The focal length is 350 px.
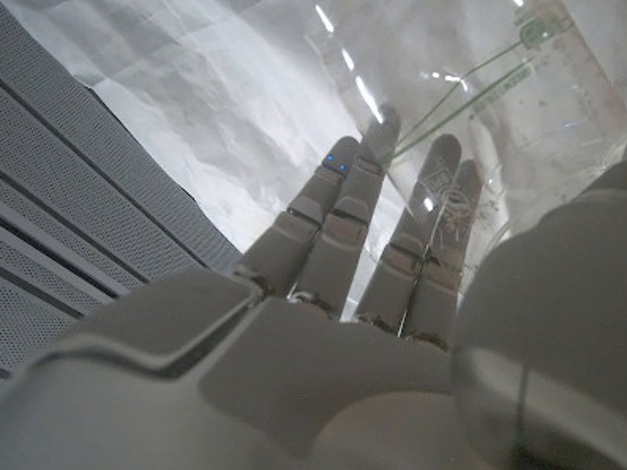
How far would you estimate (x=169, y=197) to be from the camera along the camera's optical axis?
1.531 metres

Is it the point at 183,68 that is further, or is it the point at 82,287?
the point at 82,287

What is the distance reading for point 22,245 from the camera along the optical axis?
1.229 meters

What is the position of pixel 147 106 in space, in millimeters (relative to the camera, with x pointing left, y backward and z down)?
(255, -642, -191)

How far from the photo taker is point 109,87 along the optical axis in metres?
0.633

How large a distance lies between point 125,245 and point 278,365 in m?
1.496

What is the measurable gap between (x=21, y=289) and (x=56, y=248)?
13.3cm

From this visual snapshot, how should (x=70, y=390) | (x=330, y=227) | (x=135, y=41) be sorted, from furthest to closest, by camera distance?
(x=135, y=41)
(x=330, y=227)
(x=70, y=390)

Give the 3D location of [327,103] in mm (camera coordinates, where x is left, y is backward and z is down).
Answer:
(-25, -514, -174)

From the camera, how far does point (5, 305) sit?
119.2 centimetres

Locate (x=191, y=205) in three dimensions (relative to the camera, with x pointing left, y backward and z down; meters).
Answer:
(0.469, -1.577, -0.108)

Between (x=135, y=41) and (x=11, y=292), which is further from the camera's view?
(x=11, y=292)

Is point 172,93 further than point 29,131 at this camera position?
No

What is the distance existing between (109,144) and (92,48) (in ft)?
2.834

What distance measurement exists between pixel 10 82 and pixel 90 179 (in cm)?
29.3

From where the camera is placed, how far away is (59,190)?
1.292 meters

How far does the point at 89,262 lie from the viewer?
1.331 m

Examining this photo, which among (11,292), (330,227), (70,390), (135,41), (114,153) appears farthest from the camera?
(114,153)

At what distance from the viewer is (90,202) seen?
1350 mm

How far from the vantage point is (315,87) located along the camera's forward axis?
1.648ft

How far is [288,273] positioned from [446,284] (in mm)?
55

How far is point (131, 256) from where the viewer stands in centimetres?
143.9

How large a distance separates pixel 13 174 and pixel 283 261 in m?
1.390
